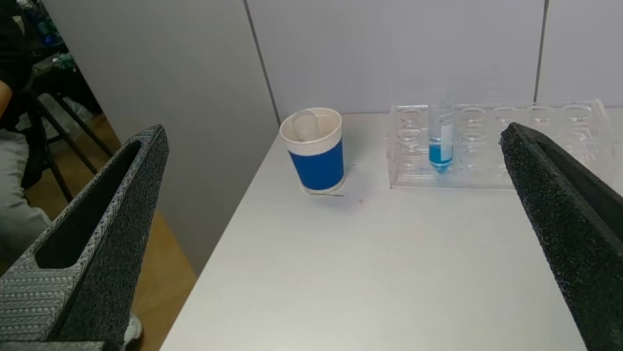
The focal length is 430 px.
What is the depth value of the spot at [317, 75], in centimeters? 69.2 cm.
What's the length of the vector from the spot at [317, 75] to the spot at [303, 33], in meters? 0.075 m.
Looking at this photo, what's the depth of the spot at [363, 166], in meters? 0.602 m.
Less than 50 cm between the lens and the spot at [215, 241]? No.
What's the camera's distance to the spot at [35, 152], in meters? 1.552 m.
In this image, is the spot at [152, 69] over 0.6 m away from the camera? Yes.
